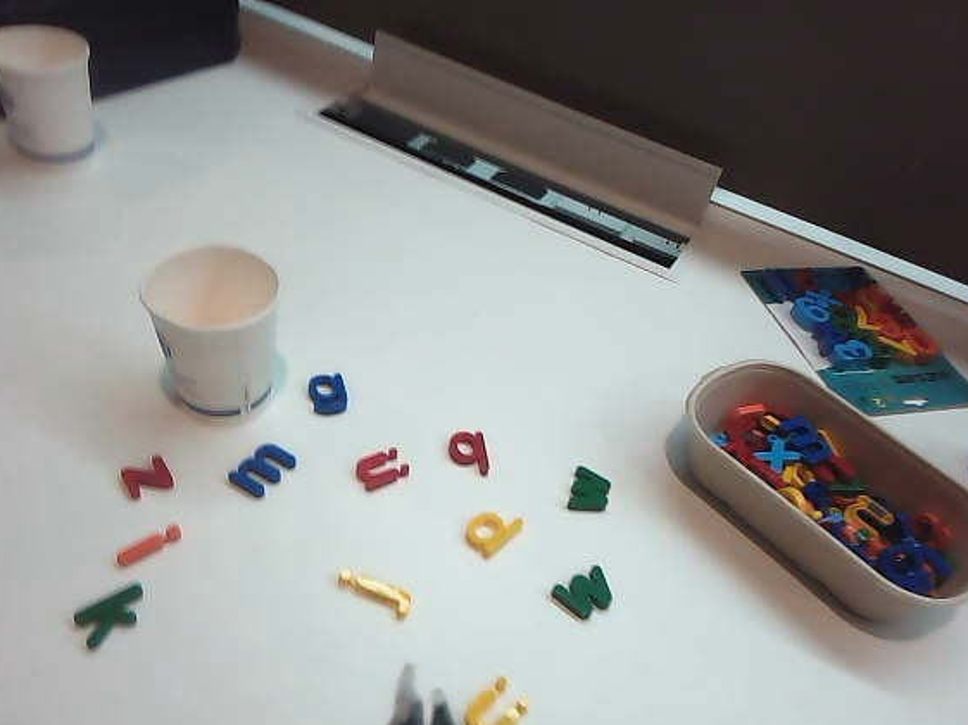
How long is it, the cup at pixel [207, 297]? Measure in mm. Leave out the unit. 96
